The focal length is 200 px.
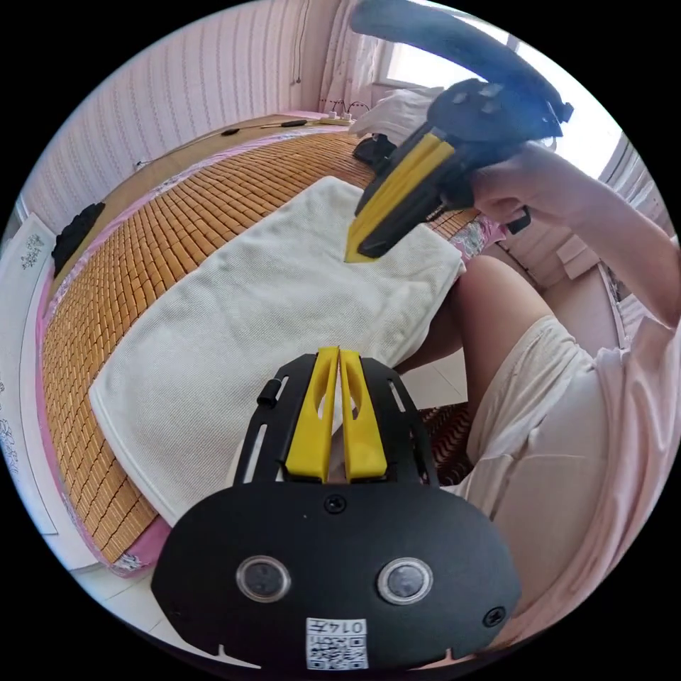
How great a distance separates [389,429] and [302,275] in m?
0.290

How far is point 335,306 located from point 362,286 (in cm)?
6.1

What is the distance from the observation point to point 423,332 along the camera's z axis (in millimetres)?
314

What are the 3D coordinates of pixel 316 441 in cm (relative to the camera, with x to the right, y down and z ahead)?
(-1.1, 3.5, 6.9)

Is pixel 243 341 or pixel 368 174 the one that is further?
pixel 368 174

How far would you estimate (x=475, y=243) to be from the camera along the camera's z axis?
1.676 feet

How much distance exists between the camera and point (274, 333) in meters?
0.261

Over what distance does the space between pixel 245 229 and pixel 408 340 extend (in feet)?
1.500

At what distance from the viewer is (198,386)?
213 millimetres

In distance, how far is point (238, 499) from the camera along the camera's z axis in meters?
0.044

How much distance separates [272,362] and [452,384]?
1053 mm

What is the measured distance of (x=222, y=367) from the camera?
22.9 centimetres

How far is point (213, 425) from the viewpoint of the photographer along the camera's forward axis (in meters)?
0.203

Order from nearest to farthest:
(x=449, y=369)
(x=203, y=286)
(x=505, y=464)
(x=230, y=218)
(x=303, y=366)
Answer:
(x=303, y=366), (x=505, y=464), (x=203, y=286), (x=230, y=218), (x=449, y=369)

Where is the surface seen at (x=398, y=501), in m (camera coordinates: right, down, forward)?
(0.015, 0.044, 0.046)

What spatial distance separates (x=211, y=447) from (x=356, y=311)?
0.909 feet

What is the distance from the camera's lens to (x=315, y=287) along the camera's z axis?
30.4cm

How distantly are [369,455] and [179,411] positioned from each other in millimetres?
257

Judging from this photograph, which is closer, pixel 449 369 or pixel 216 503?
pixel 216 503

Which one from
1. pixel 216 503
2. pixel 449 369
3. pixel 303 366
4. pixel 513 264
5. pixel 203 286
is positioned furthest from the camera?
pixel 513 264

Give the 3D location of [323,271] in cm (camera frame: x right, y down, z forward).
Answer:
(-3.5, -12.8, 31.8)

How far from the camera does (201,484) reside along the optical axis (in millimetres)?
182
